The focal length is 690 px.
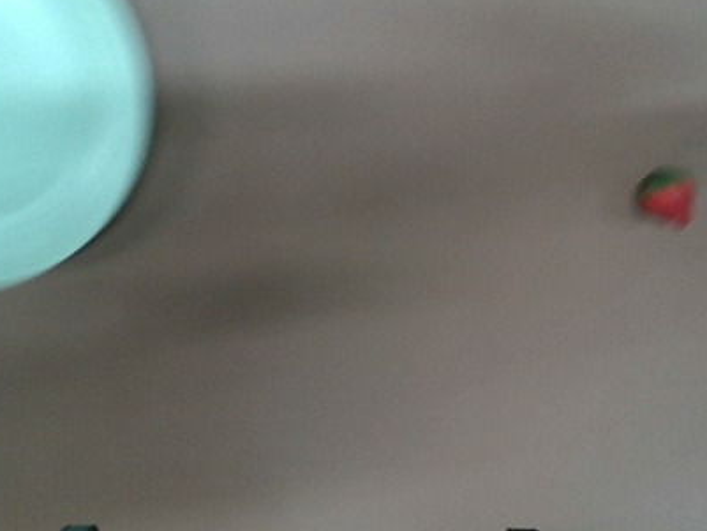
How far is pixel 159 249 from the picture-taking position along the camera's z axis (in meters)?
0.388

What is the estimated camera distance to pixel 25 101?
339 mm

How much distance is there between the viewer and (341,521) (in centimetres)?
49.1

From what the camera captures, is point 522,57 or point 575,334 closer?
point 522,57

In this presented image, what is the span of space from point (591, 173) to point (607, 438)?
215 mm

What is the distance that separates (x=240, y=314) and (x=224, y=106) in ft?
0.406

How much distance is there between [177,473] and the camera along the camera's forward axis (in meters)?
0.445

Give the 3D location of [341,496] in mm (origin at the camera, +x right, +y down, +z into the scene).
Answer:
(-9, 165, 483)

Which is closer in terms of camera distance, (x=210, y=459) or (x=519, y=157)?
(x=519, y=157)

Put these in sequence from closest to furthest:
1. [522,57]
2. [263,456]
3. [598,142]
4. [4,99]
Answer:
1. [4,99]
2. [522,57]
3. [598,142]
4. [263,456]

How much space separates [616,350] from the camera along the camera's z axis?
0.492 m

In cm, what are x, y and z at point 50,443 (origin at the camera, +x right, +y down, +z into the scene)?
(-18.8, 11.0, 41.6)

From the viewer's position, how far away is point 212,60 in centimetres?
35.8

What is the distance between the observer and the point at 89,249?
0.378m

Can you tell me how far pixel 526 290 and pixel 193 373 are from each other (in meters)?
0.223

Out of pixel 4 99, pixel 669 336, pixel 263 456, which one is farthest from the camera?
pixel 669 336

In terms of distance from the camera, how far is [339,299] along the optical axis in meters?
0.425

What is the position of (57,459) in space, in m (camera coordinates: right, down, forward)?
(-0.186, 0.122, 0.421)

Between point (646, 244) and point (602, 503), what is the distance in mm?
223

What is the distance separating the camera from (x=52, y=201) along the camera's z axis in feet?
1.167

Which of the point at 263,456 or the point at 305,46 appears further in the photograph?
the point at 263,456

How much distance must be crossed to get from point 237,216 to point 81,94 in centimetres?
10.3

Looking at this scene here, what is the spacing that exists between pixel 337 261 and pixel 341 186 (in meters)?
0.047
